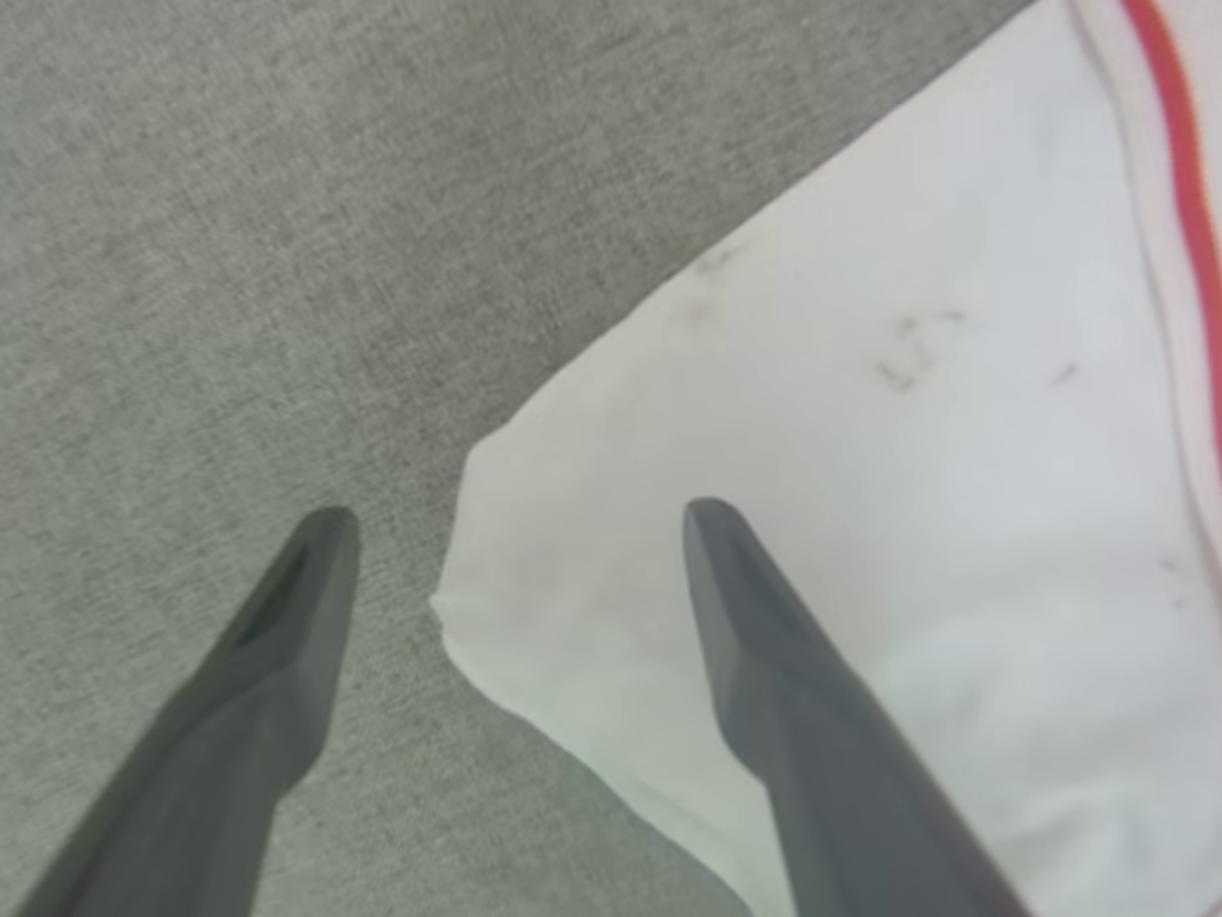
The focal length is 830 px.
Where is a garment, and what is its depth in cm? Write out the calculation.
Position in the image: (888, 378)
Endpoints: (703, 256), (1201, 914)
Size in pixels = √((1201 - 703)² + (914 - 256)²) = 825 px
Actual size ≈ 12.8 cm
Distance = focal length × actual size / size in pixels = 830 × 12.8 / 825 = 12.9 cm
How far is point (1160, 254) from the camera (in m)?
0.115
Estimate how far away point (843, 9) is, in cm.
11.6
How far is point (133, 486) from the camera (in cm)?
13.3
